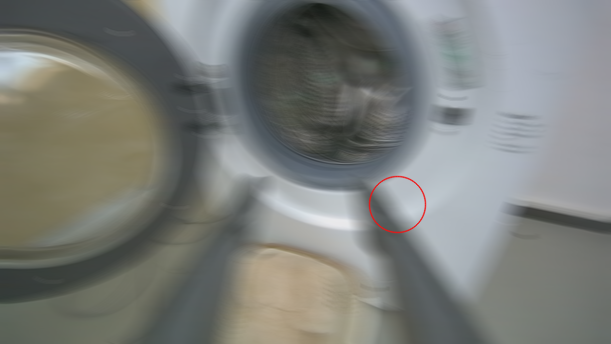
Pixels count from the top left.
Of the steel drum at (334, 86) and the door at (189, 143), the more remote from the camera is the steel drum.
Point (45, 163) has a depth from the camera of 0.30 metres.
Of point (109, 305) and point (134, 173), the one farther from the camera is point (109, 305).
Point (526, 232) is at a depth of 0.72 metres.
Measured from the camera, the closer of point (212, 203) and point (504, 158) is point (504, 158).
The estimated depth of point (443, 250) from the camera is 0.38 metres.
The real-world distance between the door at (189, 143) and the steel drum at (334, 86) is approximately 0.46 metres.
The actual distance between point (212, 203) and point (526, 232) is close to 1.13 metres.
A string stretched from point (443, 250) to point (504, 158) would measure 0.18 metres.
